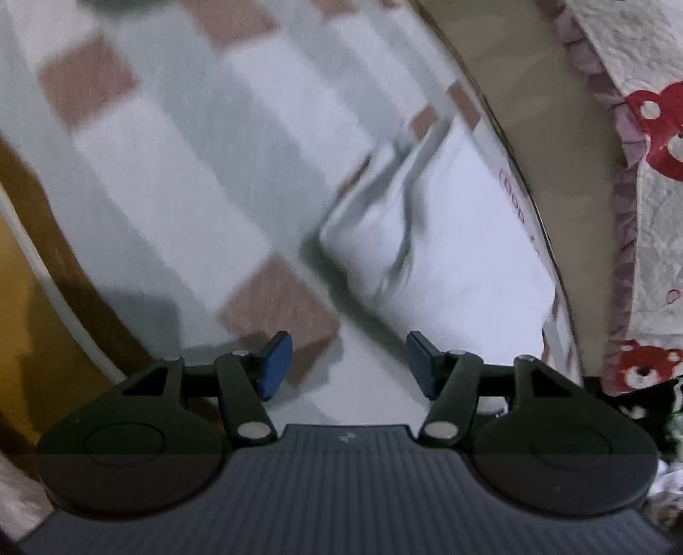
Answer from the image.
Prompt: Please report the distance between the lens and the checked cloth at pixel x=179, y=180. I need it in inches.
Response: About 6 in.

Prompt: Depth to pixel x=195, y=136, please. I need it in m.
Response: About 0.16 m.

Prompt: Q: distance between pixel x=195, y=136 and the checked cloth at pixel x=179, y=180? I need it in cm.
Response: About 3 cm.

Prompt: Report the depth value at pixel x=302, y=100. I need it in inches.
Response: About 8 in.

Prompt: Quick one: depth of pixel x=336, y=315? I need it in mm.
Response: About 206 mm.

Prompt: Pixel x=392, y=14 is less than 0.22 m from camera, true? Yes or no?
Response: No.

